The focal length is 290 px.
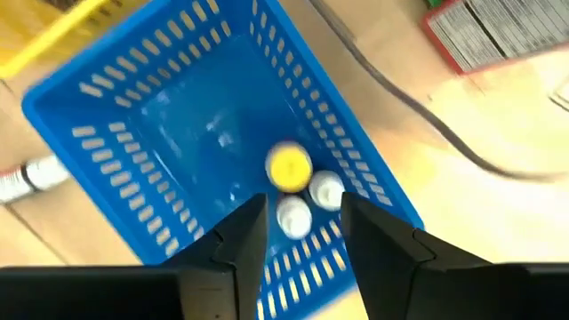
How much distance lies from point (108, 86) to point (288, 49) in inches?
3.50

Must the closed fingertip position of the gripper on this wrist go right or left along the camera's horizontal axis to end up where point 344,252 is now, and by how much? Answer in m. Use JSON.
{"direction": "right", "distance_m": 0.023}

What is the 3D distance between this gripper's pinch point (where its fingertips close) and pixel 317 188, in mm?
36

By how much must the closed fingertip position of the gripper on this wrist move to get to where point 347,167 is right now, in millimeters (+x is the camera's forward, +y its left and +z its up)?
(57, -26, 14)

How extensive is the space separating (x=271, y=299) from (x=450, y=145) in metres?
0.14

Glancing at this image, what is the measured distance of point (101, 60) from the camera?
12.2 centimetres

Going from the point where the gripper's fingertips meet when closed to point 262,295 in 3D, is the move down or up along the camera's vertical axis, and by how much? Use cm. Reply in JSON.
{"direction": "down", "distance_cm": 5.9}

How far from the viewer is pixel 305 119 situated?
0.568 ft

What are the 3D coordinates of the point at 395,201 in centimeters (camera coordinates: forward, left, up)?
(13.2, -5.1, -1.9)

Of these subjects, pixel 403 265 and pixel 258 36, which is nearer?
pixel 403 265

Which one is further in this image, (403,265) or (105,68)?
(105,68)

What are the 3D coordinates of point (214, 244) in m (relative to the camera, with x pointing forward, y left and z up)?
(0.067, 0.016, -0.020)

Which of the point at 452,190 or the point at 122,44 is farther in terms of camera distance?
the point at 452,190

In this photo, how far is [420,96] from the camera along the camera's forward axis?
0.591 ft

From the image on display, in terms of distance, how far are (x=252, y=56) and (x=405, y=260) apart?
144mm

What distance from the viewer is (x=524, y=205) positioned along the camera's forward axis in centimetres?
19.0

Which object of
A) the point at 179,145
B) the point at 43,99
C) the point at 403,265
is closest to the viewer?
the point at 403,265

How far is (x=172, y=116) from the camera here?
0.571 feet

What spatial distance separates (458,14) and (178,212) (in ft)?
0.59

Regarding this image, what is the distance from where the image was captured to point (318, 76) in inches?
4.78

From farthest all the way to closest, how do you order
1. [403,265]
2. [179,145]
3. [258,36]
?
[179,145], [258,36], [403,265]

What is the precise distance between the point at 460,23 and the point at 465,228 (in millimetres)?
127

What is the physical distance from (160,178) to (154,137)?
26mm

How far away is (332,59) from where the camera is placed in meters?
0.18

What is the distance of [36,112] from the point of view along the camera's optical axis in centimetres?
12.0

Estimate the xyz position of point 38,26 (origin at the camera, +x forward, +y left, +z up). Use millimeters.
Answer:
(149, 128, 69)

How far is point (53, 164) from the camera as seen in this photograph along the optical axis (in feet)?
0.53
